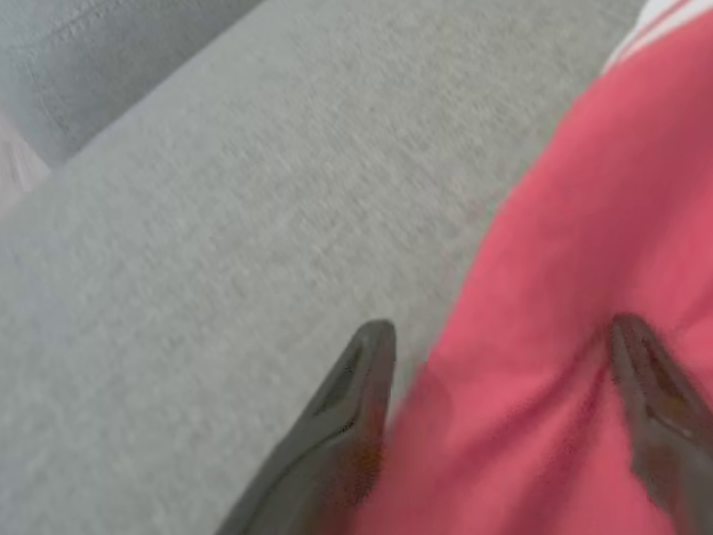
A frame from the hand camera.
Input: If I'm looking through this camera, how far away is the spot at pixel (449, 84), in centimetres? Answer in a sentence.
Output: From the lens, the spot at pixel (449, 84) is about 13.8 cm away.
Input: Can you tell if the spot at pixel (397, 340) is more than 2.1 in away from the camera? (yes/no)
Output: Yes.
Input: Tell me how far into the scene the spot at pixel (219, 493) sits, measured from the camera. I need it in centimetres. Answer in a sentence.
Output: The z-distance from the camera to the spot at pixel (219, 493) is 11.3 cm.
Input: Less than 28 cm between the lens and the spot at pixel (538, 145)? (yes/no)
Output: Yes.
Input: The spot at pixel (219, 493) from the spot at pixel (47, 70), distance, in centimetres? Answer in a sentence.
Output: The segment joining the spot at pixel (219, 493) and the spot at pixel (47, 70) has a length of 33.5 cm.
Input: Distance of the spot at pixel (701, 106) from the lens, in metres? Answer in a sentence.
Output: The spot at pixel (701, 106) appears at a camera distance of 0.079 m.
